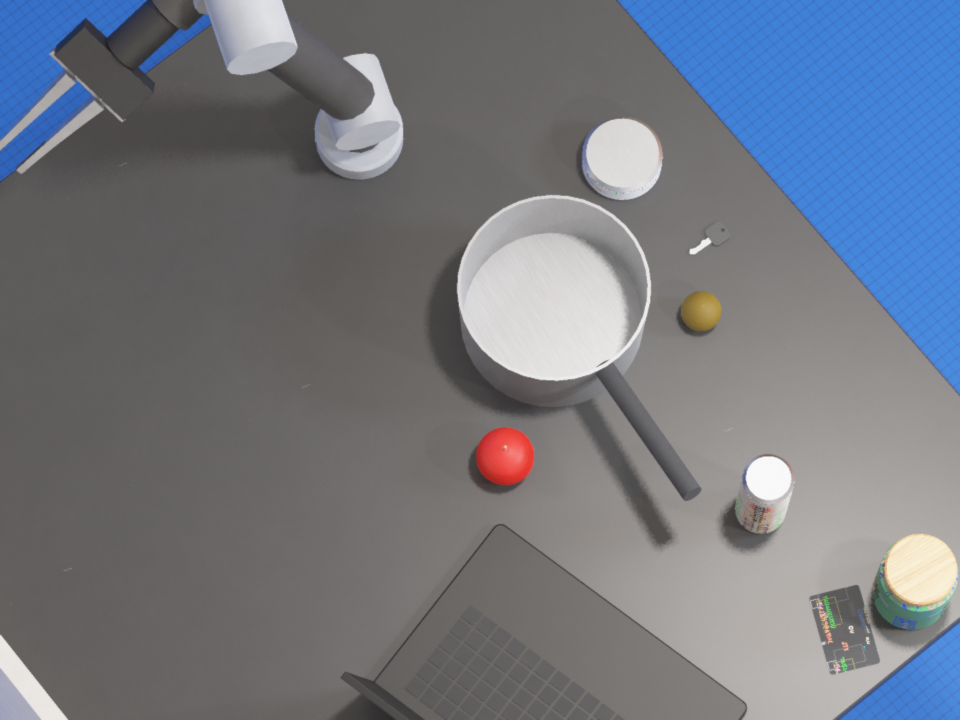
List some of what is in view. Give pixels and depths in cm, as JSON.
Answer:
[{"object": "can", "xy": [764, 493], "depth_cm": 442.1}, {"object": "jar", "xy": [915, 581], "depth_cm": 441.9}]

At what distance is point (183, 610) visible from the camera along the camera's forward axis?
178.12 inches

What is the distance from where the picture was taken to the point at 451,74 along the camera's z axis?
468.7cm

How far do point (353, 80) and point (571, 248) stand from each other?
1.087 feet

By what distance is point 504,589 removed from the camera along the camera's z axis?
4519mm

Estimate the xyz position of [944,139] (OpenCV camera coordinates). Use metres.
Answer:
(0.602, -0.286, 5.647)

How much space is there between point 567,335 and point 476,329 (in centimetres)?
9.6

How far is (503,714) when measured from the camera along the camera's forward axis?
176.43 inches

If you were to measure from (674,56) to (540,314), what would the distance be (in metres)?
1.140

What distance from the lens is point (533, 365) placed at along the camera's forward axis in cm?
459.3

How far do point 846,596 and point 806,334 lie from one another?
0.939ft

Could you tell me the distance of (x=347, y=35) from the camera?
4.699m

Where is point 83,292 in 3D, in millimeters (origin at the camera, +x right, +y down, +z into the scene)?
(-420, -72, 4619)

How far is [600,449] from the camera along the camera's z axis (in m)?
4.572

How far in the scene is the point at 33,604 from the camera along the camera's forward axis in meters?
4.526
